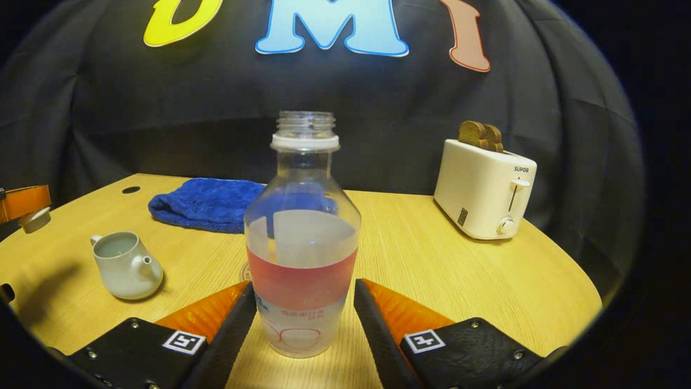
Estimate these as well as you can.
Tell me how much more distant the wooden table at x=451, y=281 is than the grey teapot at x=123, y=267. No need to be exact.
Around 12 centimeters, I think.
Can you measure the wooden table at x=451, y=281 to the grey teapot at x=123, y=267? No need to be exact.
My estimate is 38 centimeters.
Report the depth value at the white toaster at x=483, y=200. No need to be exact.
32 centimeters from the camera.
